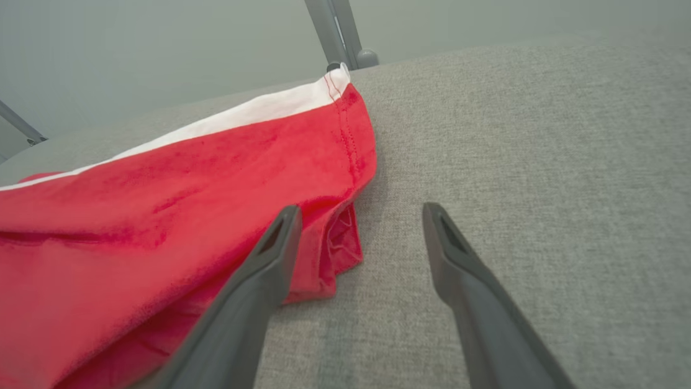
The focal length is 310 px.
Tell me which of the surface at (434, 26) and the surface at (144, 233) is more distant from the lens.
(A) the surface at (434, 26)
(B) the surface at (144, 233)
Answer: A
Does the gap between the lens and the surface at (447, 16) exceed 71 cm?
(A) No
(B) Yes
Answer: A
Please tell me the depth of the surface at (603, 203) as seen from the camera.
(A) 27 cm
(B) 18 cm
(C) 8 cm
(D) 12 cm
Answer: D
Which one is deeper in the image, the surface at (38, 163) or the surface at (311, 329)?
(A) the surface at (311, 329)
(B) the surface at (38, 163)
Answer: B
The surface at (311, 329) is how far from the surface at (82, 220)?
(A) 26 cm
(B) 14 cm
Answer: B
Camera-to-surface at (82, 220) range?
(A) 11 cm
(B) 17 cm
Answer: B
Could you work out the distance between the surface at (434, 26) and the surface at (144, 233)?
(A) 106 cm
(B) 54 cm
Answer: B
Compute the norm of the vector from the surface at (447, 16) to the surface at (38, 163).
(A) 34 cm
(B) 62 cm
(C) 114 cm
Answer: B
